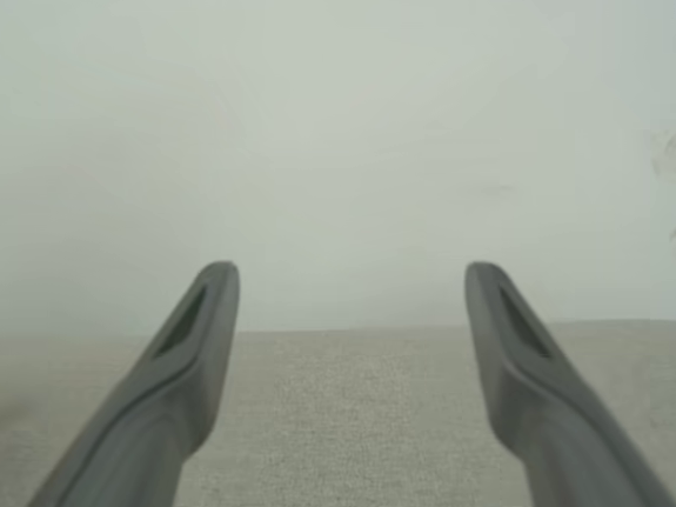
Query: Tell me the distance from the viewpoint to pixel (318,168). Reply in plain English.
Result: Around 22.6 inches.
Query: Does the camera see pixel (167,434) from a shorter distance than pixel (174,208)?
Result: yes
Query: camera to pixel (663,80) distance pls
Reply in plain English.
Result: Its depth is about 21.1 inches.
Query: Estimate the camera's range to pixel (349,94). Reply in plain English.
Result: 21.6 inches.
